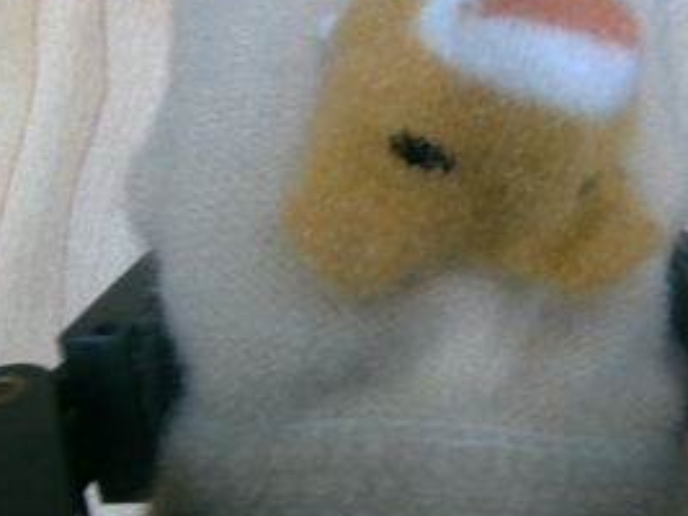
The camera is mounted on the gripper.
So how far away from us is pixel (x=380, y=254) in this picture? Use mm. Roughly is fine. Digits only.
76
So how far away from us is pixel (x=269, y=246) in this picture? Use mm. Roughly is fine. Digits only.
79
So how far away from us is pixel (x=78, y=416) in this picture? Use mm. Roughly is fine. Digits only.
68
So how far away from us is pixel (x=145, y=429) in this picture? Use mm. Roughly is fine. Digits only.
73
